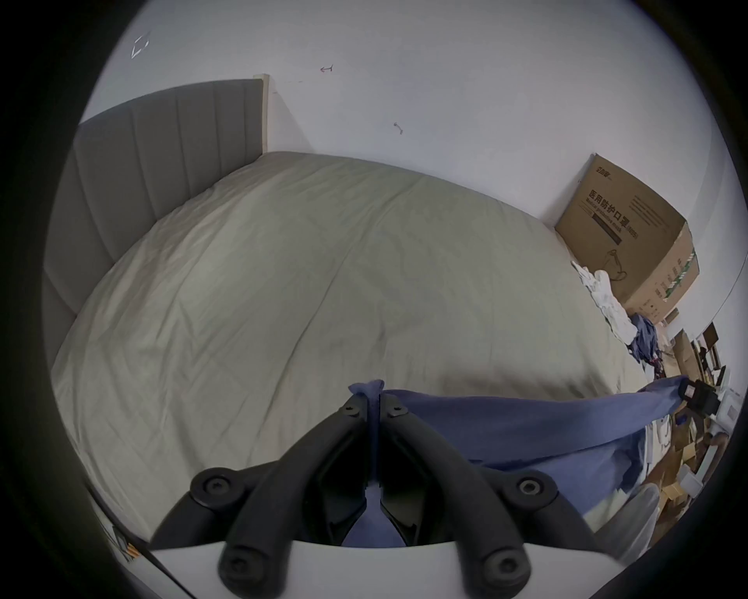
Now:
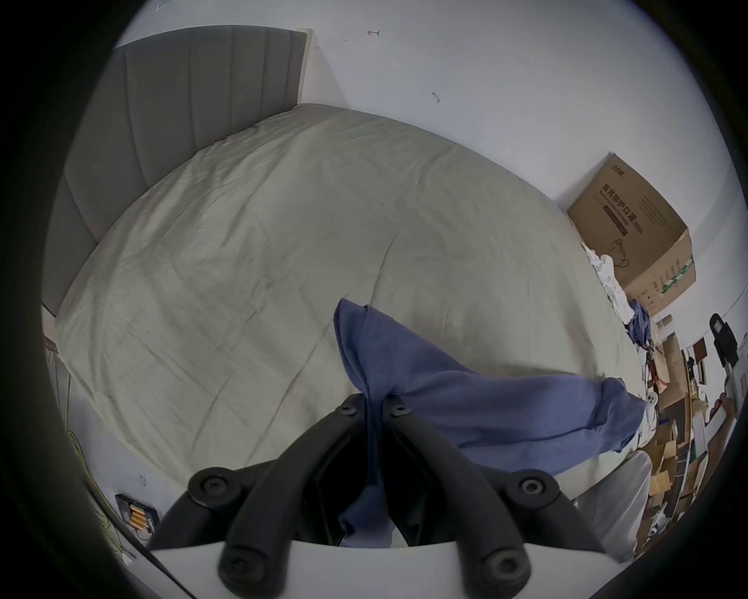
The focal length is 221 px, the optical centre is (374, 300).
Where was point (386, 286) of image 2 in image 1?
[291, 382]
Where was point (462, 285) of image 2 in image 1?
[390, 368]
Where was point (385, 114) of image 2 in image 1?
[349, 154]
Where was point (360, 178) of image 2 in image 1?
[292, 244]
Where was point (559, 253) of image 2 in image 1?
[542, 285]
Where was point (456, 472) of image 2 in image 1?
on the gripper
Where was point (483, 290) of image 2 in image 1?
[419, 370]
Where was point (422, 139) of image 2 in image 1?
[383, 178]
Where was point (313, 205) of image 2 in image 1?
[235, 287]
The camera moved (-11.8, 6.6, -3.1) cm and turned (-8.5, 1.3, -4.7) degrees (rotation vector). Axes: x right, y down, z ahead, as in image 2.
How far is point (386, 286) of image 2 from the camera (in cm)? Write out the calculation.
Match in image 1: (291, 382)
Lens distortion: too large to triangulate
Depth ≈ 26.3 cm
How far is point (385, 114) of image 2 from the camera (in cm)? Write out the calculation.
Match in image 1: (349, 154)
Lens distortion: too large to triangulate
Depth ≈ 75.5 cm
